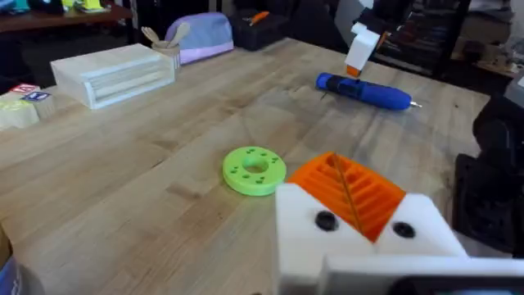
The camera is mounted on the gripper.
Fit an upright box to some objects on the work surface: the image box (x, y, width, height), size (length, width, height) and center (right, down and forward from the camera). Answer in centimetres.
- green plastic ring: [223, 147, 64, 49]; [8.6, 7.9, 2.2]; [-1.1, 3.6, 42.4] cm

